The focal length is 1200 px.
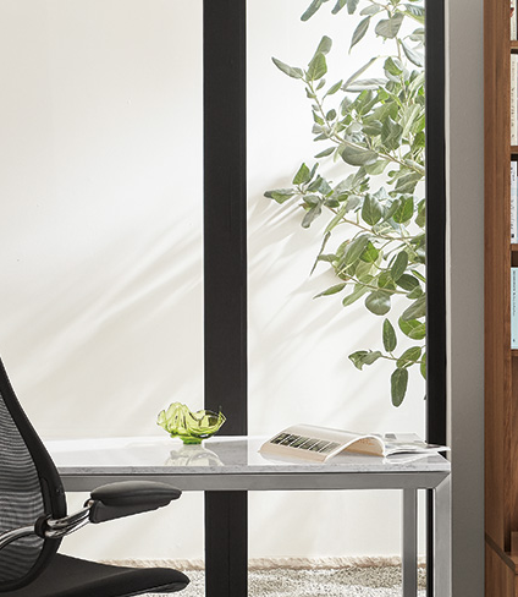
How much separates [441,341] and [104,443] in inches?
44.6

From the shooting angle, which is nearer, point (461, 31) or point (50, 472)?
point (50, 472)

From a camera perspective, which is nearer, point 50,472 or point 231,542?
point 50,472

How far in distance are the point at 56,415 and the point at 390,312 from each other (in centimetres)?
112

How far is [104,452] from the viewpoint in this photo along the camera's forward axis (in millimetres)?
3431

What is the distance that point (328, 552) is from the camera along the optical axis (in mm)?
3878

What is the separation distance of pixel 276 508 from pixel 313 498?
122 millimetres

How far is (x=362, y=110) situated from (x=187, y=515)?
1406 mm

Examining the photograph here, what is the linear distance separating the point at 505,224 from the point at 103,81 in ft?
4.34

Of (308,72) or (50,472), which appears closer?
(50,472)

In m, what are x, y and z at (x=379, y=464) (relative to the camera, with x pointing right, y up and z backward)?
(0.32, -0.45, -3.26)

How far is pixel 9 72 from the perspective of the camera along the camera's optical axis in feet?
12.4

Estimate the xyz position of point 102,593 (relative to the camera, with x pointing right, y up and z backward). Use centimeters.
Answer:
(-36, -67, -271)

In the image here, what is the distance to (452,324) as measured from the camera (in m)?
3.82

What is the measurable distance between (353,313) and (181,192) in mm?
672

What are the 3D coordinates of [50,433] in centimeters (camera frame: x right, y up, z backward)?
(-66, -43, -378)

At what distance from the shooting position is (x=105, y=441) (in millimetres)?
3672

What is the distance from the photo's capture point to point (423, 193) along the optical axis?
154 inches

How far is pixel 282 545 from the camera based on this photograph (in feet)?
12.7

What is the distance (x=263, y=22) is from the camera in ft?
12.7

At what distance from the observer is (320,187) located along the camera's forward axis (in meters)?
3.86
